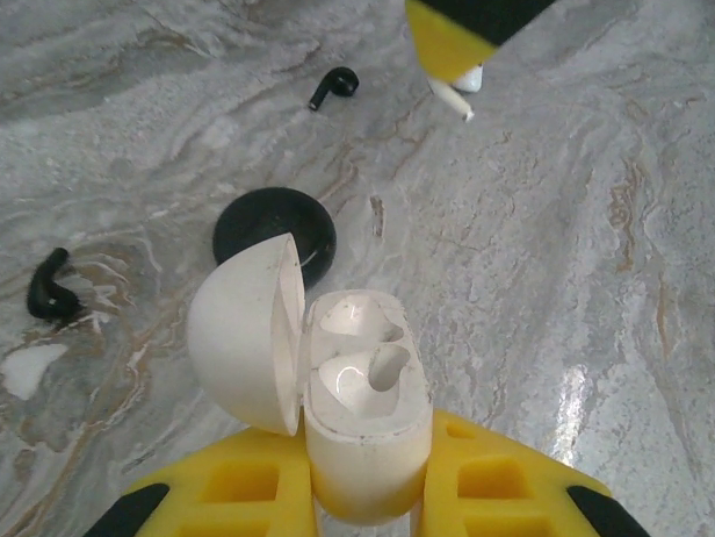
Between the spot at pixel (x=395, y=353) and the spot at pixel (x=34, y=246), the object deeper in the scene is the spot at pixel (x=34, y=246).
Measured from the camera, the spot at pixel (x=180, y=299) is 18 cm away.
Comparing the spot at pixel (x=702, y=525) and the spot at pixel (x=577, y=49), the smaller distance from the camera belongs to the spot at pixel (x=702, y=525).
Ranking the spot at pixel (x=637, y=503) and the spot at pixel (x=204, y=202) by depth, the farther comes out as the spot at pixel (x=204, y=202).
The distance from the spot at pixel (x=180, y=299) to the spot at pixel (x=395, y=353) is 13 cm.
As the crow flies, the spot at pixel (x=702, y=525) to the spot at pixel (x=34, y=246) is 27 cm.
